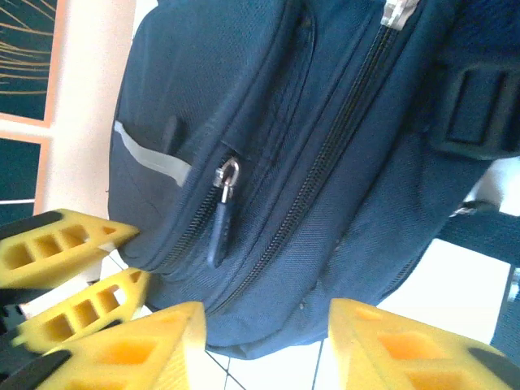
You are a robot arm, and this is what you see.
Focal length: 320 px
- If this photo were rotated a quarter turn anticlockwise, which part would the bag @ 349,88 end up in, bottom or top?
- top
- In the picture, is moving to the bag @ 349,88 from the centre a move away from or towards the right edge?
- towards
